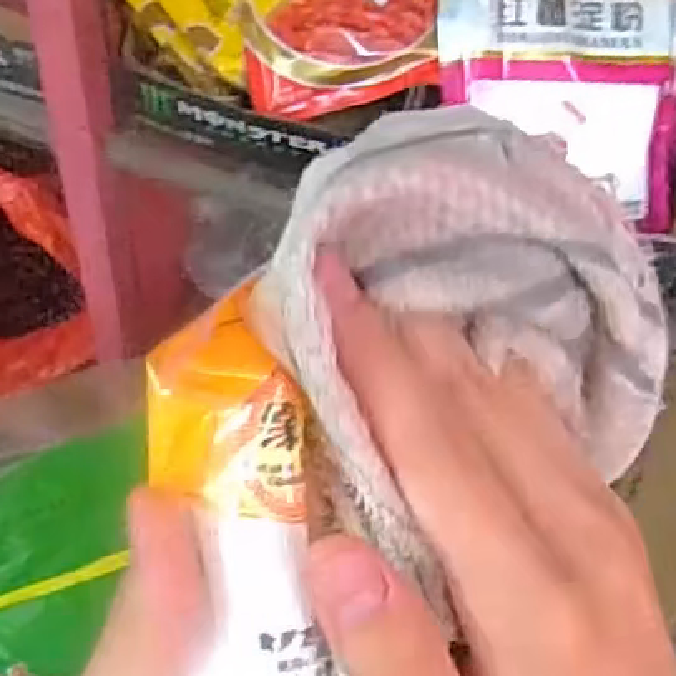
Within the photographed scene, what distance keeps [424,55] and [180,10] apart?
14.4 cm

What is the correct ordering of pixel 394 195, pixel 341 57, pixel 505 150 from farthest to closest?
pixel 341 57 → pixel 505 150 → pixel 394 195

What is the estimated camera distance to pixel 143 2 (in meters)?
0.517

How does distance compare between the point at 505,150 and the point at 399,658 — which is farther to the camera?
the point at 505,150

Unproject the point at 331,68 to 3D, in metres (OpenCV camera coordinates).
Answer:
(-0.004, -0.157, 0.562)

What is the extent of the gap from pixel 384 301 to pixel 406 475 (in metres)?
0.036

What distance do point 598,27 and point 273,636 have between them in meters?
0.465

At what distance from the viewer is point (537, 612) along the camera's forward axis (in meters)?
0.202

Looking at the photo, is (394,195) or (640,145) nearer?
(394,195)

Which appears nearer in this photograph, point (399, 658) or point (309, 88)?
point (399, 658)

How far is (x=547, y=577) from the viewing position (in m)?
0.202

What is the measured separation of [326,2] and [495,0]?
0.098m

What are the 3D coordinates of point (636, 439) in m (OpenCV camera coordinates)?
(0.084, 0.029, 0.284)

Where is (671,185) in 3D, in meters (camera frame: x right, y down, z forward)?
(0.204, -0.094, 0.607)

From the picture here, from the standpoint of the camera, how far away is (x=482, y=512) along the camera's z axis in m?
0.202

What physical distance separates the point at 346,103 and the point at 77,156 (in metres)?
0.175

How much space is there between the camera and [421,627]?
0.197 m

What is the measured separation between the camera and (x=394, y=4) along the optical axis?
562mm

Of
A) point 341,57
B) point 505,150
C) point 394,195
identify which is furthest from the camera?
point 341,57

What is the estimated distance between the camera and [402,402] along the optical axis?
20.0cm

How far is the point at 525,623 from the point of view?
7.99 inches

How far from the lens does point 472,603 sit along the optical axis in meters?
0.205

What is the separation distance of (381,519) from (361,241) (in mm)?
59
